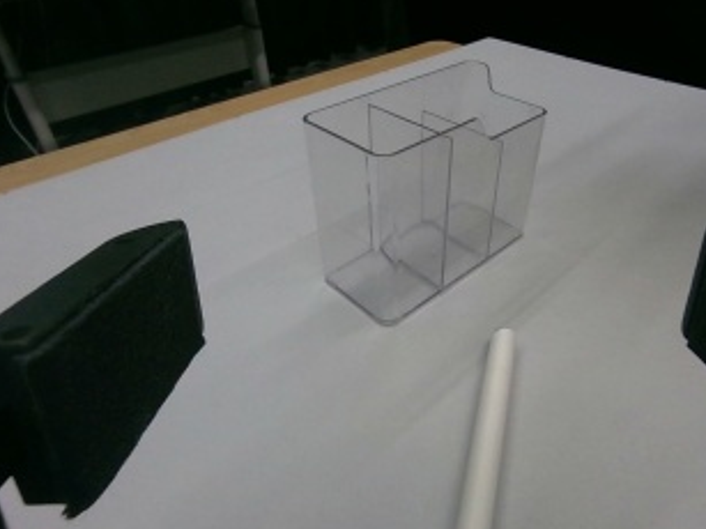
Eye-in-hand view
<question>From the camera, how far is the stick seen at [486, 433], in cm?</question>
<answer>20.1 centimetres</answer>
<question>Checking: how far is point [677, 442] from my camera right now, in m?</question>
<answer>0.200 metres</answer>
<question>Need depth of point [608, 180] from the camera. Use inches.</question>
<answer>14.8 inches</answer>
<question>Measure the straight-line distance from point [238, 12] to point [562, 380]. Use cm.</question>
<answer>209.5 centimetres</answer>
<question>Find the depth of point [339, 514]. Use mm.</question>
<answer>192 millimetres</answer>
